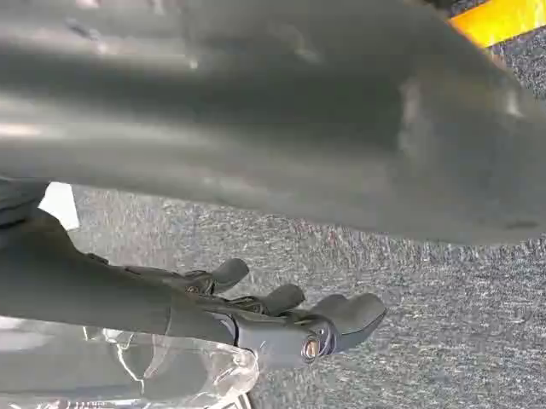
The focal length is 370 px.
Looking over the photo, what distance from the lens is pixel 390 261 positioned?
0.687 metres

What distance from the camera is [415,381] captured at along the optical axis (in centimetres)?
68.8

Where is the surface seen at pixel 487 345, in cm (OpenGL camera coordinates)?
(35.8, -23.6, -59.5)

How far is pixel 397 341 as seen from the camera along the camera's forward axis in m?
0.701

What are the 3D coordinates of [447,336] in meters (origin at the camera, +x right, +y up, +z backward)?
(0.310, -0.234, -0.637)

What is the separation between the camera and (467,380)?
62.3cm

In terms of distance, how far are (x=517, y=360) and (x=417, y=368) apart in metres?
0.174

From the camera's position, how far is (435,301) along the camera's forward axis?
64.2 cm

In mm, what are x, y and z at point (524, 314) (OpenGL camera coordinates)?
(393, -173, -555)

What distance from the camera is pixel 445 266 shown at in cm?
62.2

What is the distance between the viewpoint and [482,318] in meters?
0.594

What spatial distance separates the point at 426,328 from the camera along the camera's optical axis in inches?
25.98

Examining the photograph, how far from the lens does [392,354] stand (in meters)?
0.712
